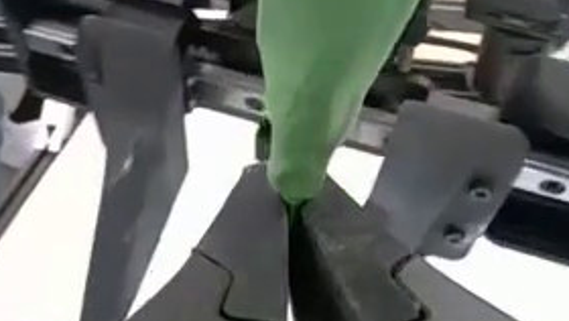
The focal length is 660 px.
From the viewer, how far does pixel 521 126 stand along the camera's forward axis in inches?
6.01

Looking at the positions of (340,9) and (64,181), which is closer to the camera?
(340,9)

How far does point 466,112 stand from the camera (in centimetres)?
15.1

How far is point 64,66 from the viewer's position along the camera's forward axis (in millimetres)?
192

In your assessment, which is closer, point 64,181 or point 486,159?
point 486,159

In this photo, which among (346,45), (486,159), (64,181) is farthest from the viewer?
(64,181)

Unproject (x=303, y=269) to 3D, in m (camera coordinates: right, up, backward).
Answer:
(0.002, -0.014, -0.087)

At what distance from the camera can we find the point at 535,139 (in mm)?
156

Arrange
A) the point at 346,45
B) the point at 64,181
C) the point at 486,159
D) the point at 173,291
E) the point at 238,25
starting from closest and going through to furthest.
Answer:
the point at 173,291, the point at 346,45, the point at 486,159, the point at 238,25, the point at 64,181

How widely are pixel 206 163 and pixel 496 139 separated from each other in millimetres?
370

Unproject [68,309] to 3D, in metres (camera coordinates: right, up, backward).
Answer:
(-0.128, -0.087, -0.387)

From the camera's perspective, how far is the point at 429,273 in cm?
7.3

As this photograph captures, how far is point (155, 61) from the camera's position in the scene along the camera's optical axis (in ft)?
0.536

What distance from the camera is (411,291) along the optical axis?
69 millimetres

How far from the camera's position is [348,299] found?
0.069 meters

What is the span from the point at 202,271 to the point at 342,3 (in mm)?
39

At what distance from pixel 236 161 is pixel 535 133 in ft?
1.209

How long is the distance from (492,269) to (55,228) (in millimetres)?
286

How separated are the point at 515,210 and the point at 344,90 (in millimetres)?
99

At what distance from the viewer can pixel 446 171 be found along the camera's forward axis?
15.5cm

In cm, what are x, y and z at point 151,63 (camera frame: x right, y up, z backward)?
(-3.4, 2.5, -16.4)

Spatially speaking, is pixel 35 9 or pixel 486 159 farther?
pixel 35 9
